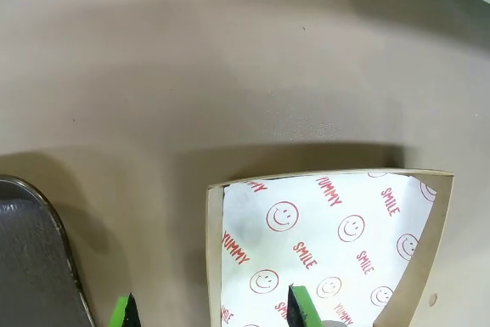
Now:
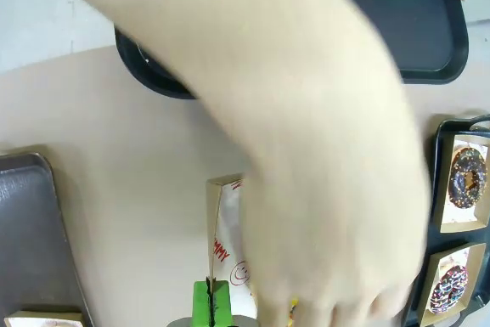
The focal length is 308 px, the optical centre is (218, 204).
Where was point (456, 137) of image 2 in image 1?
out of view
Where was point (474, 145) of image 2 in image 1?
out of view
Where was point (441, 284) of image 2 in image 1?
out of view
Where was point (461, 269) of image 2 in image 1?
out of view
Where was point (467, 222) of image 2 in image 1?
out of view
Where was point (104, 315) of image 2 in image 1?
out of view
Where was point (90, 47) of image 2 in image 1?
out of view
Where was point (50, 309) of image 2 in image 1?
out of view
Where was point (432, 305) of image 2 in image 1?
out of view
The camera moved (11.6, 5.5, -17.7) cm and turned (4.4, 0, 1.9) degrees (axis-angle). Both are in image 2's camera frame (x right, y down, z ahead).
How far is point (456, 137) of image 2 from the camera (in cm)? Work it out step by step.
Same point in image 1: out of view, so can't triangulate
Depth ~ 33.6 cm
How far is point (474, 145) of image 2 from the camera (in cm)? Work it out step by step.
Same point in image 1: out of view, so can't triangulate
Depth ~ 34.8 cm
